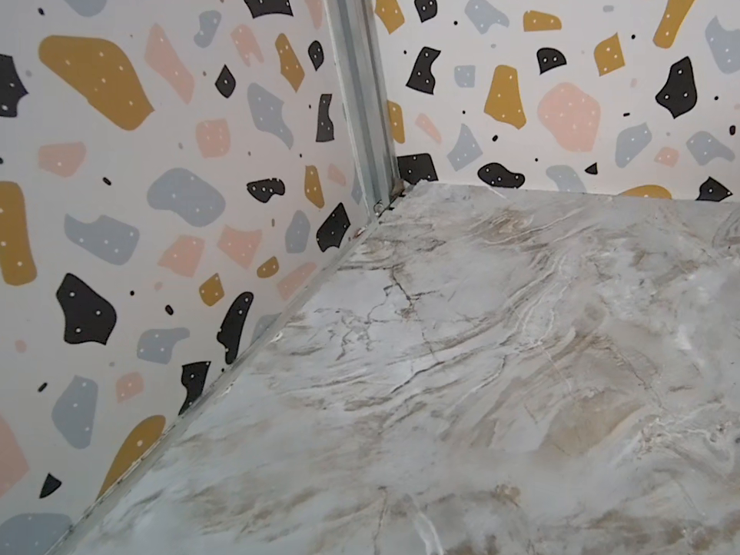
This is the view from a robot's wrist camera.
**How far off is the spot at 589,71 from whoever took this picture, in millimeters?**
About 441 millimeters

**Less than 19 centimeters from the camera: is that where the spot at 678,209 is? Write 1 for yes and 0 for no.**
0

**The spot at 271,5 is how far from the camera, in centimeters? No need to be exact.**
About 45 centimeters

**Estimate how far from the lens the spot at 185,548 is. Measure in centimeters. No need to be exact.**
About 24 centimeters

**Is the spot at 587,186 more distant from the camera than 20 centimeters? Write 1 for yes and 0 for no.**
1

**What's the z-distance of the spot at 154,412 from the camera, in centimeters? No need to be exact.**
About 38 centimeters

